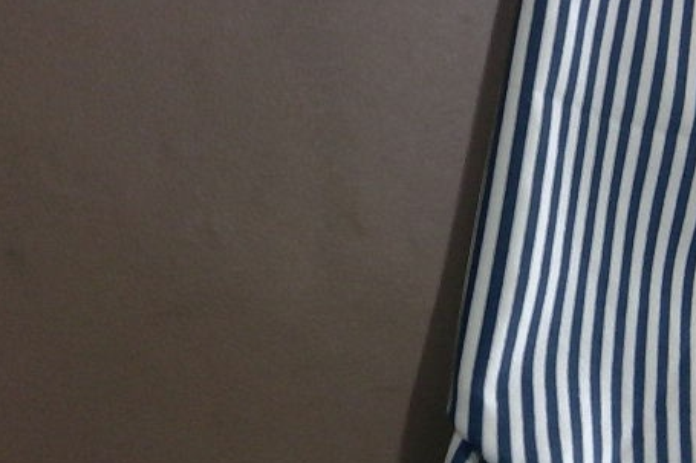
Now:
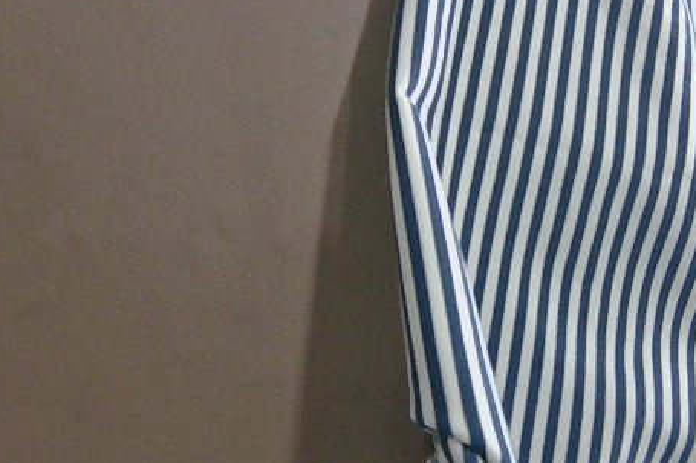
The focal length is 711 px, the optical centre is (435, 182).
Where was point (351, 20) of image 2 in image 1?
[488, 3]
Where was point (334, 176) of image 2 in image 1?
[474, 167]
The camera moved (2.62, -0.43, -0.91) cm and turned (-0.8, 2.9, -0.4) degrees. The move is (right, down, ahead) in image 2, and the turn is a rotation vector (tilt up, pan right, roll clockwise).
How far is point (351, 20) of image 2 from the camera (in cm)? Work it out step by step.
Match in image 1: (488, 3)
Lens distortion: small
Without the rotation = (488, 3) rotated by (0.8, -2.9, 0.4) degrees = (453, -7)
Parallax in x = 453 - 351 = 102 px
Pixels from centre = 453 - 435 = 18 px
Depth = (focal length * move right - pixels from centre * move ahead) / parallax = (711 * 2.62 - 18 * (-0.91)) / 102 = (1862.82 - (-16.38)) / 102 = 1879.2 / 102 = 18.4 cm
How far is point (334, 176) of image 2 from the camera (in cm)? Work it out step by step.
Match in image 1: (474, 167)
Lens distortion: small
Without the rotation = (474, 167) rotated by (0.8, -2.9, 0.4) degrees = (438, 157)
Parallax in x = 438 - 334 = 104 px
Pixels from centre = 438 - 435 = 3 px
Depth = (focal length * move right - pixels from centre * move ahead) / parallax = (711 * 2.62 - 3 * (-0.91)) / 104 = (1862.82 - (-2.73)) / 104 = 1865.55 / 104 = 17.9 cm
